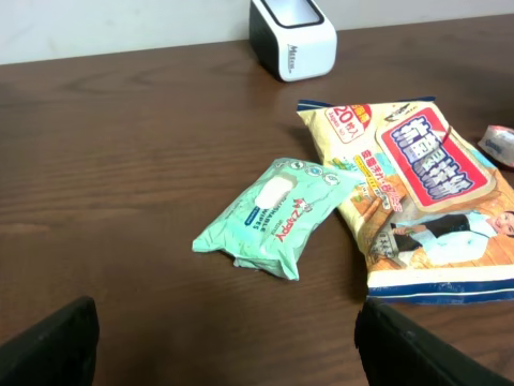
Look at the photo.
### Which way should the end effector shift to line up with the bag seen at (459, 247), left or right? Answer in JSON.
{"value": "right"}

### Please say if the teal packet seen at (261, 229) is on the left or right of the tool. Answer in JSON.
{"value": "right"}

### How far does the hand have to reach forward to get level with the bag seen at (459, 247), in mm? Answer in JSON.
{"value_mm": 102}

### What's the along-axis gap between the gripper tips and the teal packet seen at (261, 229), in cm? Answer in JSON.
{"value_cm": 14.0}

